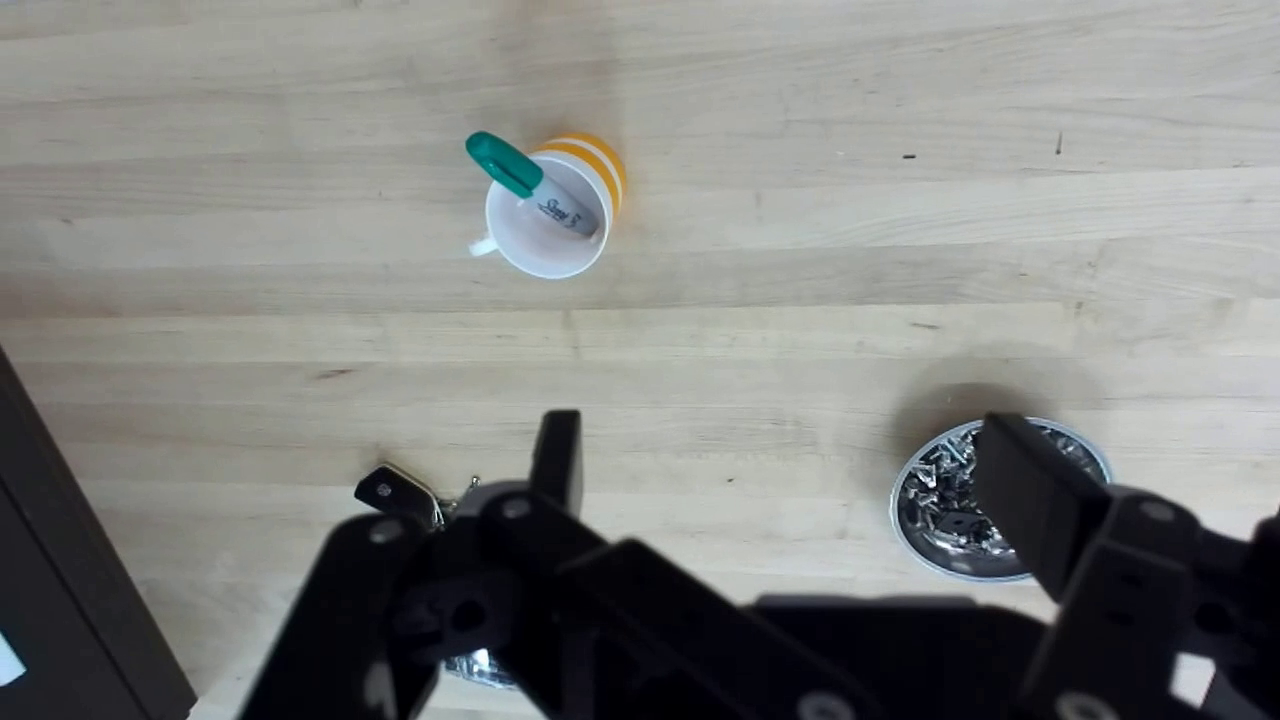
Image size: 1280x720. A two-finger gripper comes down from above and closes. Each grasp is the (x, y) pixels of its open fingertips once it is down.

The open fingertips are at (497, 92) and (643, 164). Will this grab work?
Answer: No

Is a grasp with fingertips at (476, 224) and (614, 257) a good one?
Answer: Yes

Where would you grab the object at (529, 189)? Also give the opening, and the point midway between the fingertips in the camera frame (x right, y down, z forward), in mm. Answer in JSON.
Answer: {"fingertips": [[478, 202], [624, 223]], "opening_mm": 87, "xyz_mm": [-55, -88, 430]}

